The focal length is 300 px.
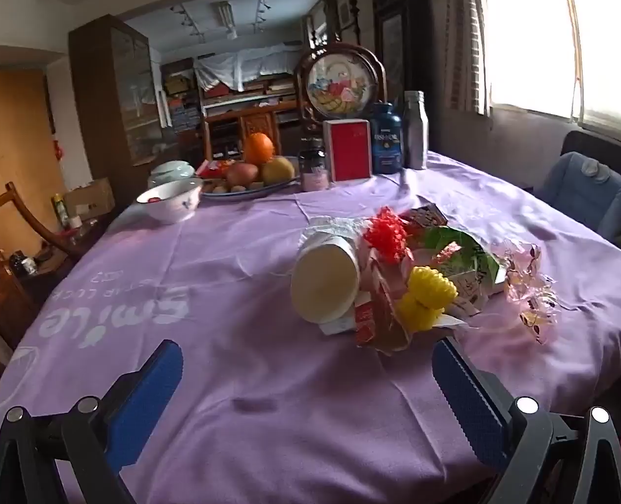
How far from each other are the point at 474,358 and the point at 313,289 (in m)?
0.16

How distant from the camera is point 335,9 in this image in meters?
2.71

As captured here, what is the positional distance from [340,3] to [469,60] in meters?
2.37

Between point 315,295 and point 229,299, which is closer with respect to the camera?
point 315,295

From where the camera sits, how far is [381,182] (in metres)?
0.67

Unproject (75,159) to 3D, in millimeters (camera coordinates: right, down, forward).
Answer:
(-1951, -782, 1859)

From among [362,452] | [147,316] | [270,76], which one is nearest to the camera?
[362,452]

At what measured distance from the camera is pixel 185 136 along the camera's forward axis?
3708 mm

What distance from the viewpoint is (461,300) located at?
9.90 inches

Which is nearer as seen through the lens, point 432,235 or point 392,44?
point 432,235

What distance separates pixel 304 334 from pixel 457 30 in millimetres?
1625

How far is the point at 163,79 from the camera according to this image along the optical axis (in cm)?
411.2

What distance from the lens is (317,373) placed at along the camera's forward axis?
0.23 metres

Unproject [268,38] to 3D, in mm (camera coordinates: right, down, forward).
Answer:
(-690, -3588, 4110)

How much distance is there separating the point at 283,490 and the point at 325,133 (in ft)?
2.23

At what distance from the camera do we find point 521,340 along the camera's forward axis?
0.22 metres

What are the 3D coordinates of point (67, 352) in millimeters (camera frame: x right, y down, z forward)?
(-290, 119, 259)

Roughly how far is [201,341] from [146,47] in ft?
11.62

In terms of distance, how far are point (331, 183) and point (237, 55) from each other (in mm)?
4931

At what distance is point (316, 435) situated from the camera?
6.96 inches

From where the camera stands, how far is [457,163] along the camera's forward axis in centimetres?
73.2

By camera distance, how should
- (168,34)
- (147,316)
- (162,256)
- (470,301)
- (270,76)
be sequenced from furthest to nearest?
(270,76), (168,34), (162,256), (147,316), (470,301)

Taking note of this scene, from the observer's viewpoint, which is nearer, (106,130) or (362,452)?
(362,452)
